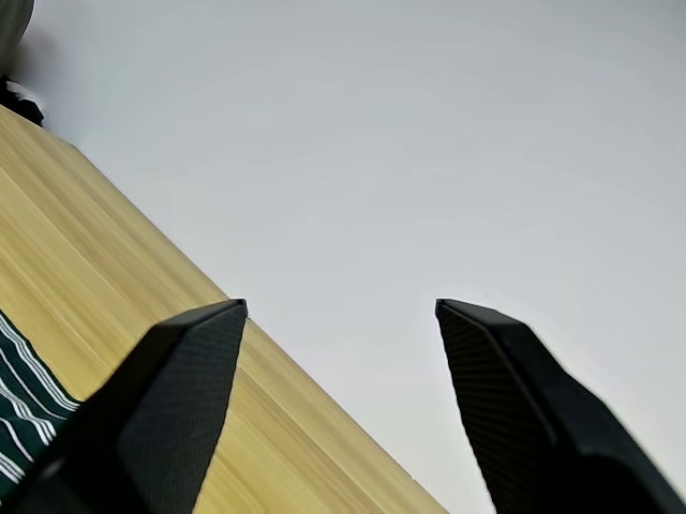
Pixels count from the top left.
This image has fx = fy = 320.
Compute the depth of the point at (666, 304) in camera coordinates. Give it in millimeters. 678 millimeters.
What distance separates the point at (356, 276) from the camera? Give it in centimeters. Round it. 77 centimeters.
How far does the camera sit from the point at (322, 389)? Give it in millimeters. 780 millimeters.
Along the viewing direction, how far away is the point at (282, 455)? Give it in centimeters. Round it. 46 centimeters.
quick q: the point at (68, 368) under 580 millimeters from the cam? Yes.
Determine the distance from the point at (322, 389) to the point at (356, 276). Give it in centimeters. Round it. 28 centimeters.
